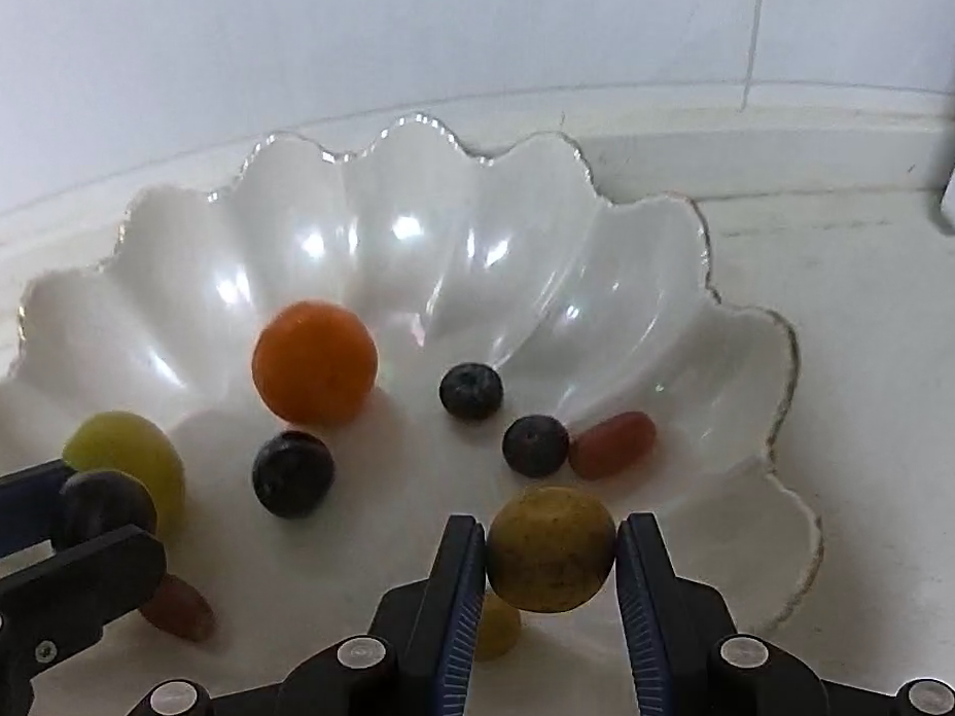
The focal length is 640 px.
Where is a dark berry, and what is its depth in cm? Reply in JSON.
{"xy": [291, 464], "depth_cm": 19.1}
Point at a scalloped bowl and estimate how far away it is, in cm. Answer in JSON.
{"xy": [502, 260], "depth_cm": 24.5}
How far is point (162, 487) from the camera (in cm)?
18.0
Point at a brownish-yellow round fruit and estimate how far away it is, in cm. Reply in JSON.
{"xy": [554, 534], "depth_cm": 11.8}
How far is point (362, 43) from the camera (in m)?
0.250
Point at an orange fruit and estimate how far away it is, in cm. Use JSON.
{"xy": [314, 362], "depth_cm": 20.5}
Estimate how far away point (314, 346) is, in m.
0.205
